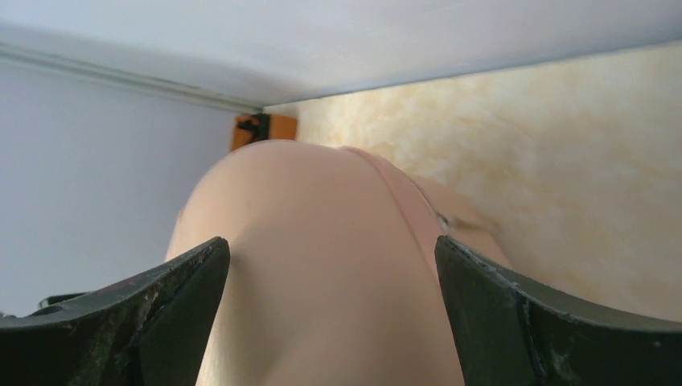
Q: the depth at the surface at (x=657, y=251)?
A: ~192 mm
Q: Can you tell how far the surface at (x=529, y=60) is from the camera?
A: ~267 mm
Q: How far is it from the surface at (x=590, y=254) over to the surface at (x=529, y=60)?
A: ~151 mm
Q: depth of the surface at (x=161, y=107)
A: ~733 mm
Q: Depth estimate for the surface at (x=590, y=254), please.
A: ~219 mm
